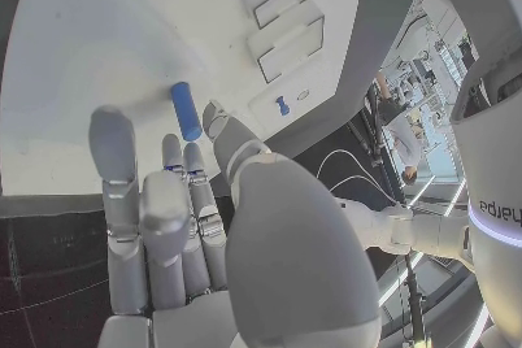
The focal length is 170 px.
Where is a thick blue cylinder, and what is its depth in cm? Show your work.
Location: (190, 124)
Edges: (178, 84), (193, 139)
Size in pixels = √((193 - 178)² + (139 - 84)²) = 57 px
True size ≈ 4.2 cm
Distance = focal length × true size / size in pixels = 170 × 4.2 / 57 = 12.5 cm
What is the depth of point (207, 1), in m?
0.09
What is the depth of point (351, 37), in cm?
17.4
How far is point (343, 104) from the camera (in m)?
0.41
